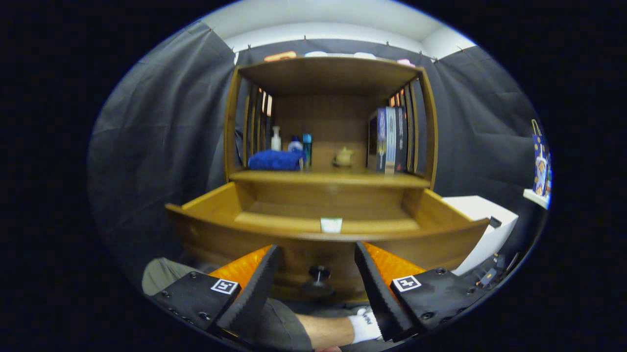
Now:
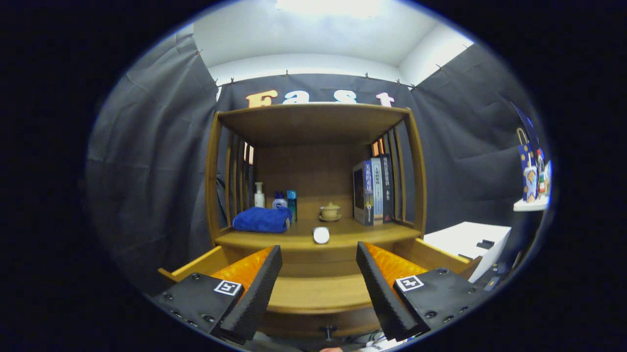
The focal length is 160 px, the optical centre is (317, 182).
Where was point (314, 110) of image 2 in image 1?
[330, 62]
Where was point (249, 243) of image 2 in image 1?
[261, 178]
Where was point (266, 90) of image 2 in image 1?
[284, 52]
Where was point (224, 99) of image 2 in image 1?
[242, 62]
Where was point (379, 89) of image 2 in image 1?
[401, 56]
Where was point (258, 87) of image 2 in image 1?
[276, 50]
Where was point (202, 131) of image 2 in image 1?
[221, 90]
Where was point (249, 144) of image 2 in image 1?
[267, 94]
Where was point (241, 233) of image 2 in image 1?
[255, 171]
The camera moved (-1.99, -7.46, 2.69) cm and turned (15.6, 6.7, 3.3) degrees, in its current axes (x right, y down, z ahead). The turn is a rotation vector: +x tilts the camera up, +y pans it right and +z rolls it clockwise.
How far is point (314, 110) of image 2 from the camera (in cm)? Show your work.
Match in image 1: (330, 62)
Lens distortion: too large to triangulate
Depth ≈ 39.2 cm
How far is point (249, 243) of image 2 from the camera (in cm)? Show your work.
Match in image 1: (261, 178)
Lens distortion: too large to triangulate
Depth ≈ 36.1 cm
